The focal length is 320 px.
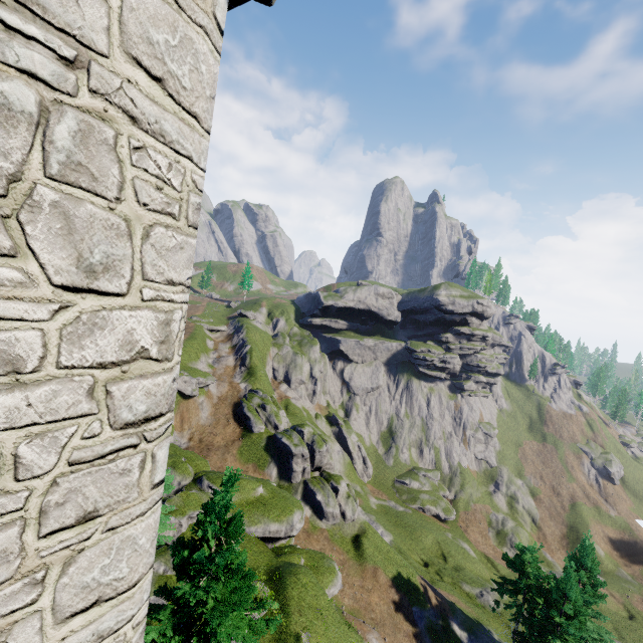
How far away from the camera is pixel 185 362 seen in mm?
50562

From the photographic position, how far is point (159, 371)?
3.32m

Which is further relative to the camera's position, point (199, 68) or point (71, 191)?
point (199, 68)

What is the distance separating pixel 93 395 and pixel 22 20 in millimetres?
2708

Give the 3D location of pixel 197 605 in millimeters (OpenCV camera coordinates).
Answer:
(-4622, 10573, 11977)

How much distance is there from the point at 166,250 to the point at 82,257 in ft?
2.38

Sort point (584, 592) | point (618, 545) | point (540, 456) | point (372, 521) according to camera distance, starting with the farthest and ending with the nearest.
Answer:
point (540, 456) → point (618, 545) → point (372, 521) → point (584, 592)

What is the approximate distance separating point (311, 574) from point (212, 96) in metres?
27.0

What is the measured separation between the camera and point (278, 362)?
66938mm

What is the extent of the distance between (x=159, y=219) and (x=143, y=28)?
1525 millimetres

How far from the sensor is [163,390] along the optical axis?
3.41 m

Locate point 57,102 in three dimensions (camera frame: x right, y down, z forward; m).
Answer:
(-1.89, -1.57, 2.30)

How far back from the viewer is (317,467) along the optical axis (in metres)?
40.3

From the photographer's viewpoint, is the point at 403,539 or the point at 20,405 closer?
the point at 20,405

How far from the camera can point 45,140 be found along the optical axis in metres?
2.28

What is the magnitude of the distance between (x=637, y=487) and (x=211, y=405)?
308ft

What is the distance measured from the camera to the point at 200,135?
10.9 ft

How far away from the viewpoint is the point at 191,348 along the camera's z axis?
53.6m

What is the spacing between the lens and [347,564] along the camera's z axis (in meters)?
33.0

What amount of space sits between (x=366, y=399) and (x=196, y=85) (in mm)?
73726

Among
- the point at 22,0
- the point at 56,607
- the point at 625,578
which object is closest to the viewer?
the point at 22,0

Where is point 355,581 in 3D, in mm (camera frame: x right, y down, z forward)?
(3329, 25686, 31797)

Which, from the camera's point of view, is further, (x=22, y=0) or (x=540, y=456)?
(x=540, y=456)
